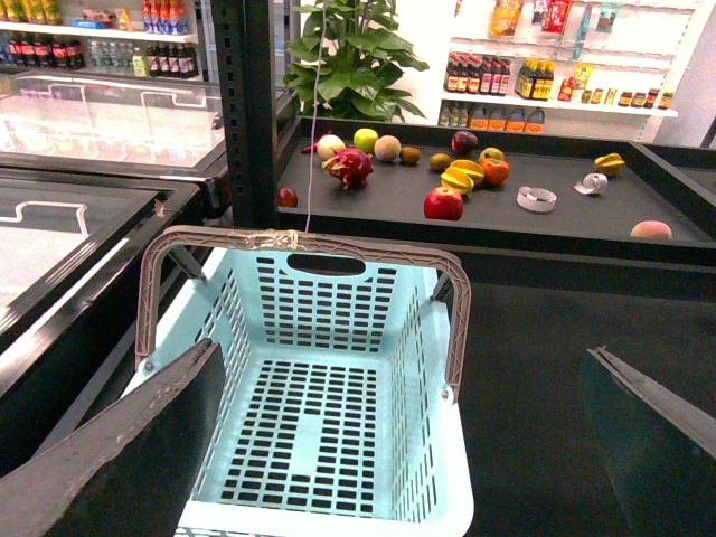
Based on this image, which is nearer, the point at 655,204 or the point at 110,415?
the point at 110,415

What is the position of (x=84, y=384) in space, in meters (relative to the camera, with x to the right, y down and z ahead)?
(-0.334, 0.134, 0.541)

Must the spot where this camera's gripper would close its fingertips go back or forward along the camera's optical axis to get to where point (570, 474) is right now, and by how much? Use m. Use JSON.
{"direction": "back", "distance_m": 0.034}

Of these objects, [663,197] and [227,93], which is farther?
[663,197]

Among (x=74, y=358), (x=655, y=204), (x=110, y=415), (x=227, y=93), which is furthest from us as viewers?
(x=655, y=204)

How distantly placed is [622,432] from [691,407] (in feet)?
0.045

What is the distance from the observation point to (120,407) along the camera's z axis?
0.074 metres

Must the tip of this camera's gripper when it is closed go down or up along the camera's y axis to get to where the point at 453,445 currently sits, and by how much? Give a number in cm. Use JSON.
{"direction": "down", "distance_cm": 11.9}

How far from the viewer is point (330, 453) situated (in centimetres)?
55.9

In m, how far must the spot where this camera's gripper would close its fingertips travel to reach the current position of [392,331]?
0.573

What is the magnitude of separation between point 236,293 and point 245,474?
593mm

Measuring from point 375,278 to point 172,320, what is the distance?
0.282 metres

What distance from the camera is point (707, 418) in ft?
0.247

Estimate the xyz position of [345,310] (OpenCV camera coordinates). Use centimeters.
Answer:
(-1.8, 5.3, 66.2)

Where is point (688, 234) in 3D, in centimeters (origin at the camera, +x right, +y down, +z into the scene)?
(84.5, -10.3, 112.8)

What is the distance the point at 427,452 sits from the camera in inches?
15.81

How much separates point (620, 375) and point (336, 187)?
120.9cm

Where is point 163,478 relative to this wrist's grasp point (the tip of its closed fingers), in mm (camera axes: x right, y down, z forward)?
(-42, 14, -25)

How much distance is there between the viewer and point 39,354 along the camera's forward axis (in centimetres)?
47.1

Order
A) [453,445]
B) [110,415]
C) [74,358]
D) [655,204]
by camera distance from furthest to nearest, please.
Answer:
[655,204] > [74,358] > [453,445] > [110,415]

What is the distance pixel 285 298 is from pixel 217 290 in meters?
0.121

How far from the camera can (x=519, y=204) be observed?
123.3 centimetres

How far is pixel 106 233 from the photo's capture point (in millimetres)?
686

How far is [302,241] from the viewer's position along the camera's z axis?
1.256ft

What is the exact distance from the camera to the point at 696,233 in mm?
1136

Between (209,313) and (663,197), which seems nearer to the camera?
(209,313)

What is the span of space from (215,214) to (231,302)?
358 millimetres
